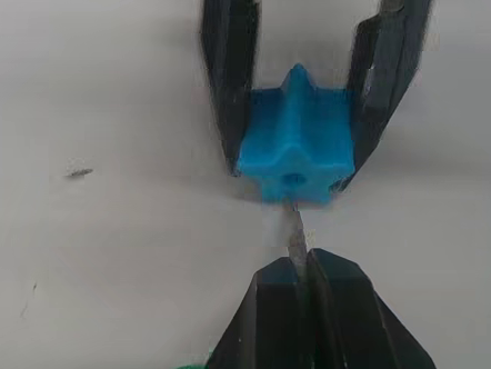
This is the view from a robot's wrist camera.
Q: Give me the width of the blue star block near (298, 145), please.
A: 0.029 metres
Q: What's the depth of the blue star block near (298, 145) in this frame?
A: 0.114 metres
